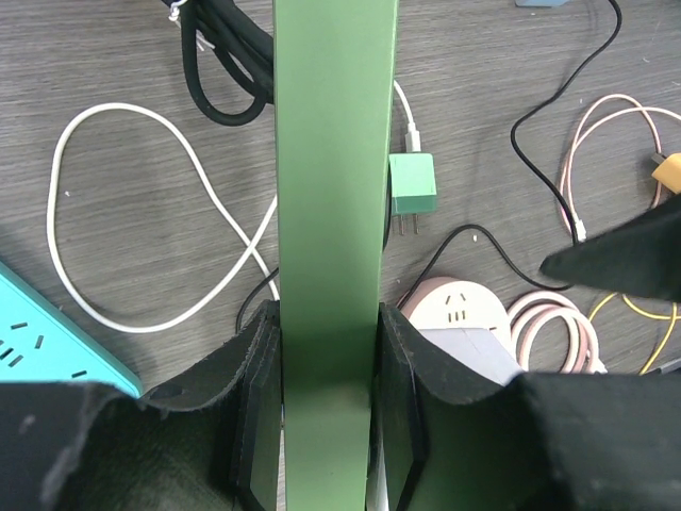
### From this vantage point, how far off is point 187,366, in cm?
29.0

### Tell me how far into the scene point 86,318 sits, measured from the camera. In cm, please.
26.7

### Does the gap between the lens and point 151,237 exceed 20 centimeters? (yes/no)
Yes.

